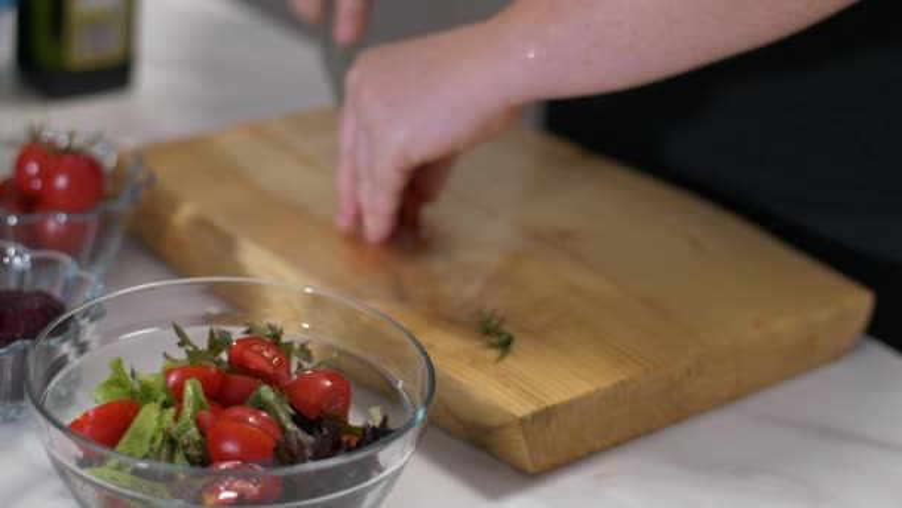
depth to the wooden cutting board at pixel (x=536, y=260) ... 1163 millimeters
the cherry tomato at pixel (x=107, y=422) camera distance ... 892 millimeters
